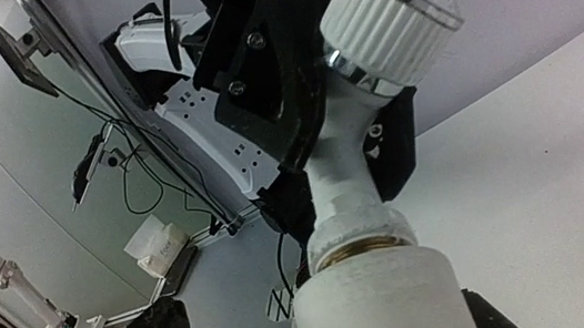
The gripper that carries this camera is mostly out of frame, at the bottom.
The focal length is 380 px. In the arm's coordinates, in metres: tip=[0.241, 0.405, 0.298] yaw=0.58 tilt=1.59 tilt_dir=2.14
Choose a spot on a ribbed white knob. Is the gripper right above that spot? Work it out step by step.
Ribbed white knob: at (389, 17)
Where the gripper would land: below the picture
Offset right in the picture: about 0.054 m
Offset up in the picture: about 0.034 m
Picture right, in the arm's axes = (cos(yaw), sin(yaw)) = (cos(0.58), sin(0.58)) = (0.836, 0.548)
Picture up, in the arm's axes = (-sin(yaw), cos(yaw)) = (-0.548, 0.836)
Move = offset right * picture right + offset up * picture up = 0.054 * (0.836, 0.548) + 0.034 * (-0.548, 0.836) = (0.027, 0.058) m
New position = tip + move = (0.241, 0.405) + (0.027, 0.058) = (0.268, 0.463) m
Distance to move = sqrt(0.027^2 + 0.058^2) = 0.064 m
Lined up (within 0.02 m)? 0.064 >= 0.02, so no
